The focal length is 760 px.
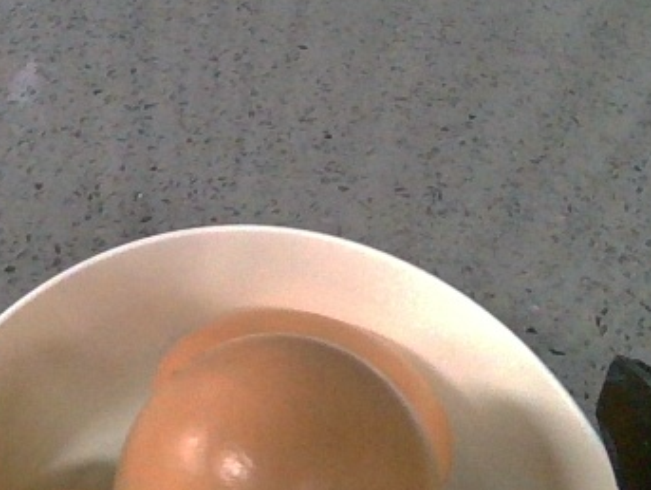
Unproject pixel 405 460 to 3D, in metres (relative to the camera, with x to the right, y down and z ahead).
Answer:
(0.009, 0.026, 0.094)

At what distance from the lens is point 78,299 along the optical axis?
0.131m

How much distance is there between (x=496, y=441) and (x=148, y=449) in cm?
7.3

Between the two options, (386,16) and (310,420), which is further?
(386,16)

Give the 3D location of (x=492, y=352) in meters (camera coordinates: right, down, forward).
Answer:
(0.029, 0.019, 0.140)

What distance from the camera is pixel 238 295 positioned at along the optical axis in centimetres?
14.4

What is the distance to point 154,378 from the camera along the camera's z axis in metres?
0.140

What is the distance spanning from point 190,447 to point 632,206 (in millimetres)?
189

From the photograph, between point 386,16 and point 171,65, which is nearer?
point 171,65

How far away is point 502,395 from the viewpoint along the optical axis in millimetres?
140

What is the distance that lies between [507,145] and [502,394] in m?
0.124

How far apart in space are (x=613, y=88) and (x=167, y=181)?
162mm

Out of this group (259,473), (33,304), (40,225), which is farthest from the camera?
(40,225)

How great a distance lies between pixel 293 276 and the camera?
0.145 m

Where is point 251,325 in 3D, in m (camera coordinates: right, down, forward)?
(-0.014, 0.015, 0.138)

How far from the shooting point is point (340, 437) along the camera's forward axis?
0.089 m

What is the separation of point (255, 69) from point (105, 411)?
5.54 inches

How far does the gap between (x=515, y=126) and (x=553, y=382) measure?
5.34 inches

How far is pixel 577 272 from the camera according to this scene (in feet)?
0.717

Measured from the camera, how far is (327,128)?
0.238 meters

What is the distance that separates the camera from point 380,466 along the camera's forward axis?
0.090 metres

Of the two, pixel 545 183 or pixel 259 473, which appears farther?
pixel 545 183

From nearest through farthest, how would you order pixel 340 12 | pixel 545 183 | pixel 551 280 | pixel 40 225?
pixel 40 225, pixel 551 280, pixel 545 183, pixel 340 12
